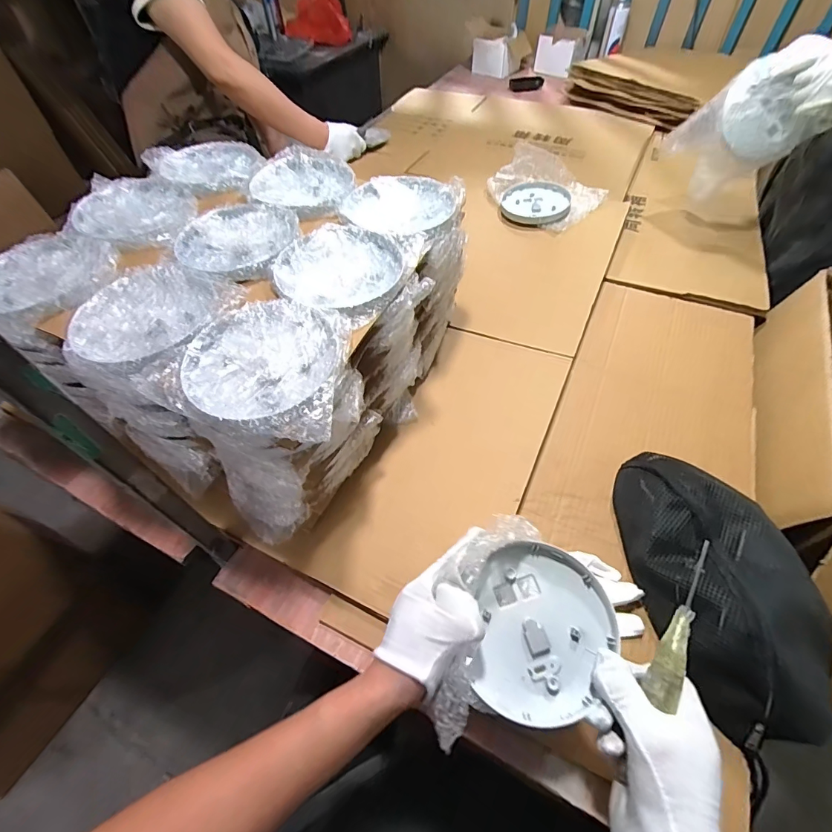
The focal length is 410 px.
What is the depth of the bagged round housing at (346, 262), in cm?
44.6
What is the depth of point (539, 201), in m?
0.822
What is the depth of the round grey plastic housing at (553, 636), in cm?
35.3
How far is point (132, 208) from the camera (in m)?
0.486
